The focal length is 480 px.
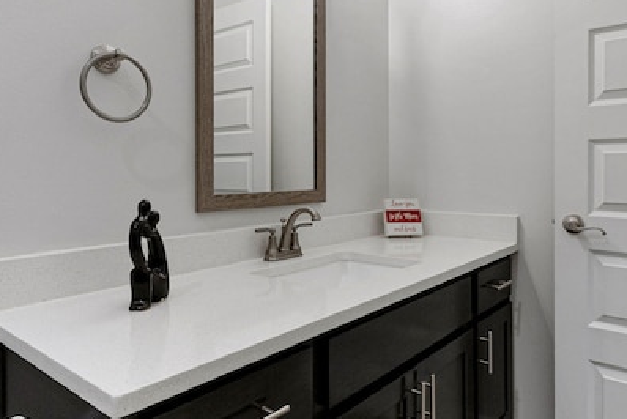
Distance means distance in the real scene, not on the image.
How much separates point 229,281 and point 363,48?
48.8 inches

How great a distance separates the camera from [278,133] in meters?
1.67

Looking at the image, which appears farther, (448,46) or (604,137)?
(448,46)

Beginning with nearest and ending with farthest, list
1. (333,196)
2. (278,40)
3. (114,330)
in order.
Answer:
(114,330) → (278,40) → (333,196)

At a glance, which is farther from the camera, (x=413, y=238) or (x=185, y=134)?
(x=413, y=238)

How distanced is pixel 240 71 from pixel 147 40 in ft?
1.02

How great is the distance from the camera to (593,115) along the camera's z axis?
59.9 inches

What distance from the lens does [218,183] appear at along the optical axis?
146 centimetres

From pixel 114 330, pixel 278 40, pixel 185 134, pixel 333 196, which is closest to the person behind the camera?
pixel 114 330

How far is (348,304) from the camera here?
1.07 m

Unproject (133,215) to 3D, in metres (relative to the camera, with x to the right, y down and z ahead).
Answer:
(-0.47, 0.01, 1.28)

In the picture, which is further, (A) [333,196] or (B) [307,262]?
(A) [333,196]

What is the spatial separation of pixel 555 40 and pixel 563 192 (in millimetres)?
534

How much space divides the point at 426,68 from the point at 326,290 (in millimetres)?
1282

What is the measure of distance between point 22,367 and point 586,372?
163cm

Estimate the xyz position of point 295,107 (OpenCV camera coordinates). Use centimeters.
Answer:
(-6, -37, 173)

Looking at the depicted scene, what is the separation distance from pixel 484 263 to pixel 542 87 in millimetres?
724

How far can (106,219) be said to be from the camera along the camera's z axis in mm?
1233

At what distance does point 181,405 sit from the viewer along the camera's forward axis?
2.50ft

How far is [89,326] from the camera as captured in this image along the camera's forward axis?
0.96m

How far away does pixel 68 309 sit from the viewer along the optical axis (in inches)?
42.1

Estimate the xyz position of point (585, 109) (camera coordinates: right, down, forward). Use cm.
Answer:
(91, -34, 154)

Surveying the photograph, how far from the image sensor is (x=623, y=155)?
1.47 meters
